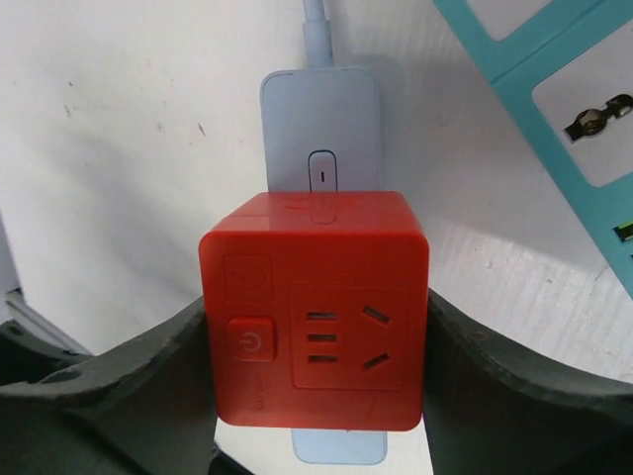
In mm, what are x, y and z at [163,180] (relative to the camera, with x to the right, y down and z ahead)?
(-102, -38, 286)

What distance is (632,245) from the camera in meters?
0.126

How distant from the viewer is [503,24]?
124mm

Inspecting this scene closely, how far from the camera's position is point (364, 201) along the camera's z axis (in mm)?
150

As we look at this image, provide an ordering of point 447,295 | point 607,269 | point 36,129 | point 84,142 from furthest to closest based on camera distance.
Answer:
1. point 36,129
2. point 84,142
3. point 447,295
4. point 607,269

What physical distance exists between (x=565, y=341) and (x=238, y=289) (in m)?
0.146

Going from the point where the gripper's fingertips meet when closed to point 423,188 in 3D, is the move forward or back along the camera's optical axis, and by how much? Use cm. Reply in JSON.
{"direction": "forward", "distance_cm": 3.9}

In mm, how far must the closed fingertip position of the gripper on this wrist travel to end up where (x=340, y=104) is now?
72

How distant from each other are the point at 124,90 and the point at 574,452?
0.298 metres

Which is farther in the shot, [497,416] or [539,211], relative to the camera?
[539,211]

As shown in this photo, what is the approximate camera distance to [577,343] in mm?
176

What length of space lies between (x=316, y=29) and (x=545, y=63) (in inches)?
3.72

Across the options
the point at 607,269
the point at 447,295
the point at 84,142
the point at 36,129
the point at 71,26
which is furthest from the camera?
the point at 36,129

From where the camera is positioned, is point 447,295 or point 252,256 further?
point 447,295

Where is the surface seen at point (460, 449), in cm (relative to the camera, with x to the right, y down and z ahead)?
(3.1, 4.6, 9.2)

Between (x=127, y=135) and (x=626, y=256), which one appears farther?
(x=127, y=135)

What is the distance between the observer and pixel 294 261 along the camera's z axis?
0.107 metres

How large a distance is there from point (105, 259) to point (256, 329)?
1.001 ft

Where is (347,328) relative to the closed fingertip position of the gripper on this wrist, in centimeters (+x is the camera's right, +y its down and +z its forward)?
(0.7, 0.5, -3.9)

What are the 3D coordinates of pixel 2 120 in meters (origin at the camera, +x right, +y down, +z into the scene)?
(-0.284, -0.106, 0.389)

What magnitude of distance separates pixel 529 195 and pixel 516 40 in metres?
0.064

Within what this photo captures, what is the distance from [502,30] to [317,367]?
111 mm

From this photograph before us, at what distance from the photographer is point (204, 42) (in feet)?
0.736

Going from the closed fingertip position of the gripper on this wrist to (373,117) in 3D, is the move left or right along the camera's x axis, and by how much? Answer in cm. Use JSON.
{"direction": "right", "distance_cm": 2.1}

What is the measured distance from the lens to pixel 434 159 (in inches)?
7.13

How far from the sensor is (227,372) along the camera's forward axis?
0.388 feet

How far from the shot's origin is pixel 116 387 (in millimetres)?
66
